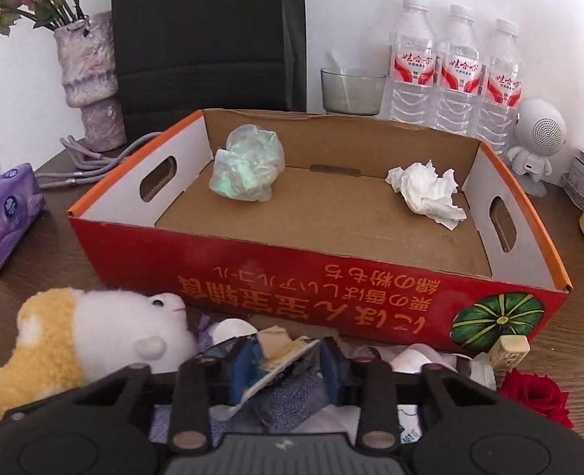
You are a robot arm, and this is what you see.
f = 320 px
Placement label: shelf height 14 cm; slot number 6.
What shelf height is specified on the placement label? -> 14 cm
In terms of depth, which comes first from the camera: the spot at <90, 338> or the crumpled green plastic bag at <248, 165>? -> The spot at <90, 338>.
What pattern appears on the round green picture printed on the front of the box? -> Stripes radiating from the centre
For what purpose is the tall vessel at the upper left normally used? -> Holding flowers
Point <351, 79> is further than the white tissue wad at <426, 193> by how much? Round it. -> 3 in.
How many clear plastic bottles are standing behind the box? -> There are three clear plastic bottles.
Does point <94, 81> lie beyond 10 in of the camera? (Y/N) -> Y.
